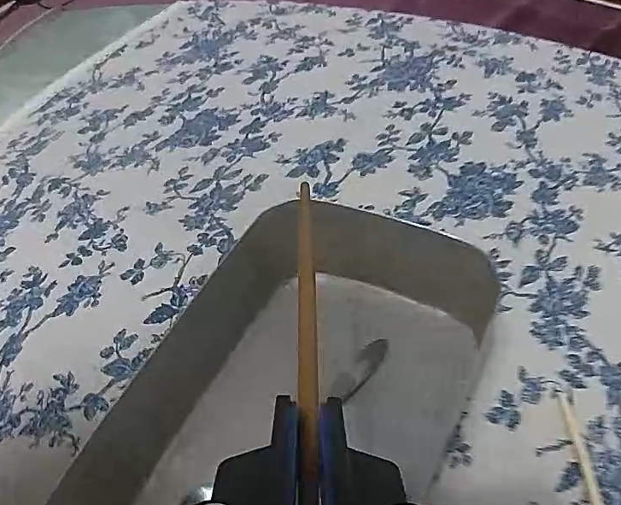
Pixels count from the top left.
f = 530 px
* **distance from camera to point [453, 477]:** 8.3 in
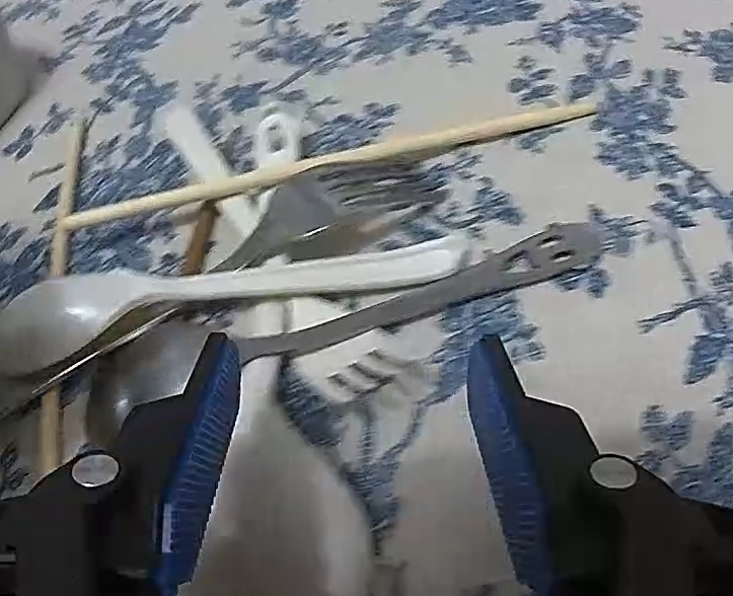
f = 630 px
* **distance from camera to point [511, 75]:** 9.1 in
